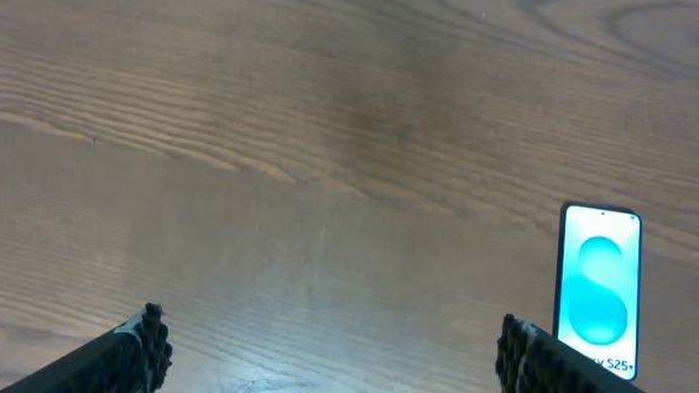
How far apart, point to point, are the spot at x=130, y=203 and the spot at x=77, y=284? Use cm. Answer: About 9.2 cm
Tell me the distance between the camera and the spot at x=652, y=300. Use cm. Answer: About 39.1 cm
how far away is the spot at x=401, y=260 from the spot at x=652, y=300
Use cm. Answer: About 24.4 cm
